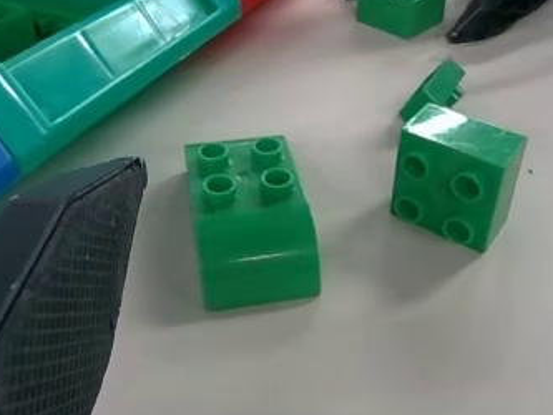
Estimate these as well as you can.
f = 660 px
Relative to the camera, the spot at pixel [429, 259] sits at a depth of 188 mm.
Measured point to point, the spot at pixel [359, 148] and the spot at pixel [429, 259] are 56 mm apart.
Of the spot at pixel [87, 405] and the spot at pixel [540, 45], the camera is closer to the spot at pixel [87, 405].
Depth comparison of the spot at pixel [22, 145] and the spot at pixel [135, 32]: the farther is the spot at pixel [135, 32].
